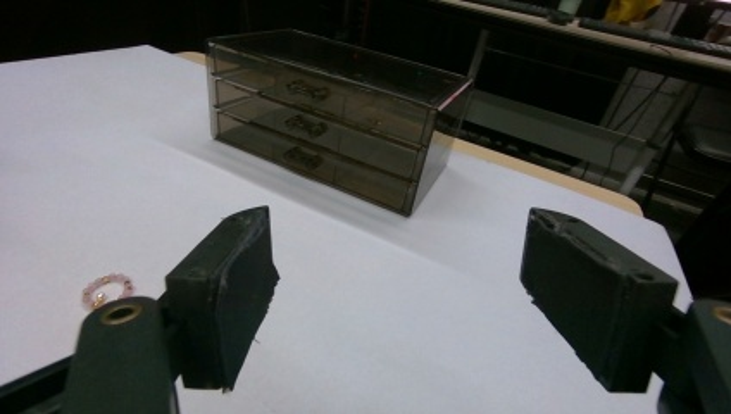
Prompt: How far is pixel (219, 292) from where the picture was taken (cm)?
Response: Roughly 6.7 centimeters

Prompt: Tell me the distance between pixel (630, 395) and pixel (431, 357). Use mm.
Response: Roughly 119 millimeters

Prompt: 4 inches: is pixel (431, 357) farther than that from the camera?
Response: Yes

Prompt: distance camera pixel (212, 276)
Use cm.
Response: Roughly 6.6 centimeters

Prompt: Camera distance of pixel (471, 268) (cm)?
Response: Roughly 29.8 centimeters

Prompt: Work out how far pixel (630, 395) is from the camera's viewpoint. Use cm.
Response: Roughly 22.2 centimeters

